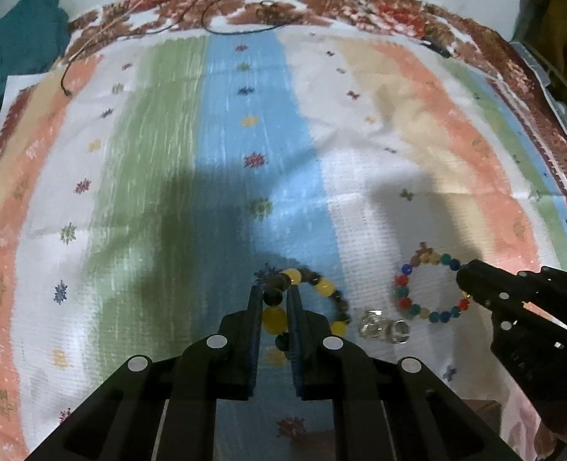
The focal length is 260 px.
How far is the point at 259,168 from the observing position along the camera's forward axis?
0.737 ft

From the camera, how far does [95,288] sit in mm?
161

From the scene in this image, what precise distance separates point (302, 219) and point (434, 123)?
0.25 meters

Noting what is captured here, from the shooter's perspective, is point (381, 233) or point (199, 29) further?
point (199, 29)

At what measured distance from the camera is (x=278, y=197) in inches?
8.33

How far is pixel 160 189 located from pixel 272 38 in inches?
13.10

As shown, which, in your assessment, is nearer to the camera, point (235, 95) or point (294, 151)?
point (294, 151)

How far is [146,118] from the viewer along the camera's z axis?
244mm

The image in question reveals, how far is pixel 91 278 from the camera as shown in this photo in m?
0.16

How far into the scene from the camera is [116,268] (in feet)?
0.56

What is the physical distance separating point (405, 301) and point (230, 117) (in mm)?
246

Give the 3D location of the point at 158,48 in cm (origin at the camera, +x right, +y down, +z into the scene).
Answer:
(-21.2, -31.7, 32.0)

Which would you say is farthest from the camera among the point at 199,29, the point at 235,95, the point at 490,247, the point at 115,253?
the point at 199,29

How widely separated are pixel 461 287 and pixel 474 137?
0.928 feet

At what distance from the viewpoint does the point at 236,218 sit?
7.93 inches

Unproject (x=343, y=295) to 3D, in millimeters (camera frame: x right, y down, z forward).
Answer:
(45, 48, 184)

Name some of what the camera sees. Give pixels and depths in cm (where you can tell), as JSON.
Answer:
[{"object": "teal cloth", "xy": [8, 58]}, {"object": "striped cloth", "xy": [170, 157], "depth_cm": 22.3}, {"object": "thin dark cord", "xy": [233, 32]}]

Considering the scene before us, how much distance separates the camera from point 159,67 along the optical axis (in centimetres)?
29.1
